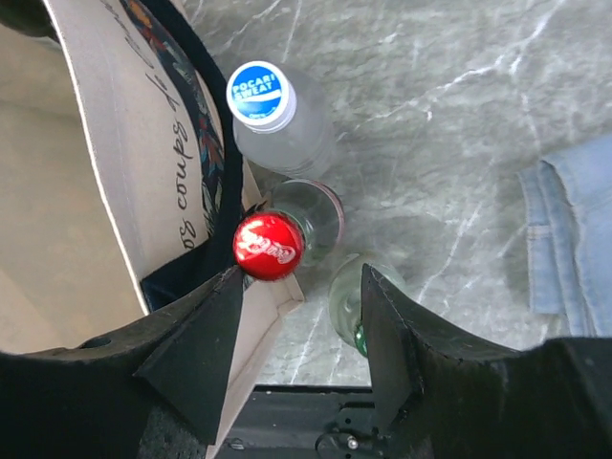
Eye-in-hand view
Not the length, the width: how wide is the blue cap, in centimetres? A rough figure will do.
approx. 3 cm
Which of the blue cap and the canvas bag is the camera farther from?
the canvas bag
